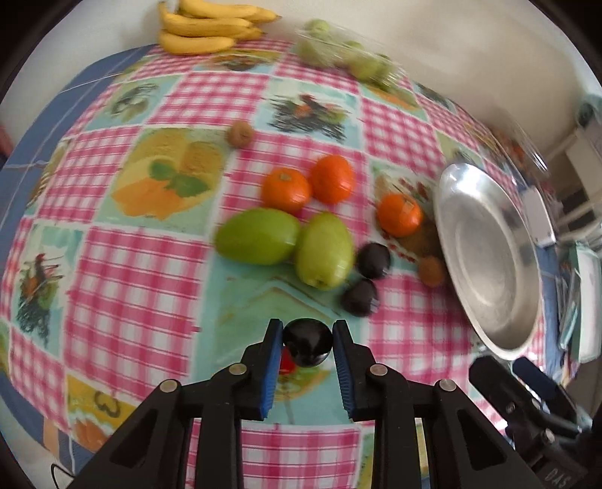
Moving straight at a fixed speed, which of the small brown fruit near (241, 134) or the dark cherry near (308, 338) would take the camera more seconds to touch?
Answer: the small brown fruit
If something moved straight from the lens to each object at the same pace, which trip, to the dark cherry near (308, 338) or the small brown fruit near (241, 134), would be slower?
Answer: the small brown fruit
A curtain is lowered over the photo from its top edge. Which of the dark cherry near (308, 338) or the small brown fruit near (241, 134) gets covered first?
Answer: the small brown fruit
